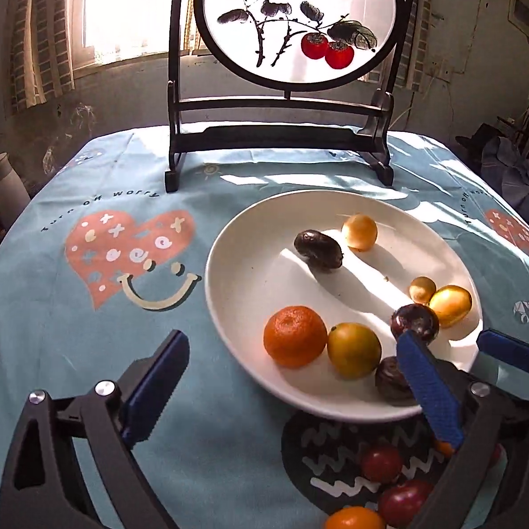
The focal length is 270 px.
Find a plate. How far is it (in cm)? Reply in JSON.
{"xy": [256, 273], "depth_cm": 25.3}
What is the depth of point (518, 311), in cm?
24.6
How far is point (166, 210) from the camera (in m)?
0.305
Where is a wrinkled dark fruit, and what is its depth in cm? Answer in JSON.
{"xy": [416, 317], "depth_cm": 20.9}
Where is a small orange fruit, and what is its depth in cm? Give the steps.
Pixel: (295, 334)
Edge pixels: (269, 355), (320, 317)
Apparent span = sqrt((320 - 269)**2 + (355 - 317)**2) = 64 px
Real span ~ 4.3 cm
Distance = focal length * real span / apparent span = 270 * 4.3 / 64 = 18.1 cm
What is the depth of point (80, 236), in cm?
24.3
